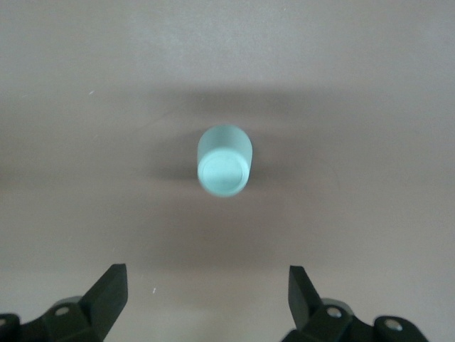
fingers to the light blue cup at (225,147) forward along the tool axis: 151 mm
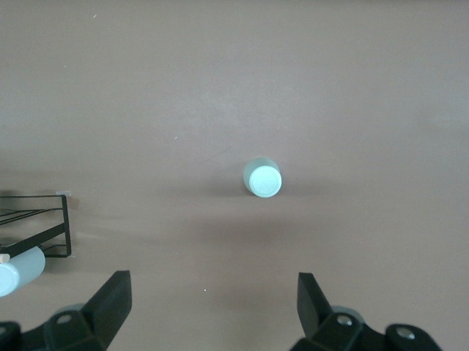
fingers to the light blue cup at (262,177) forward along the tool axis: 332 mm
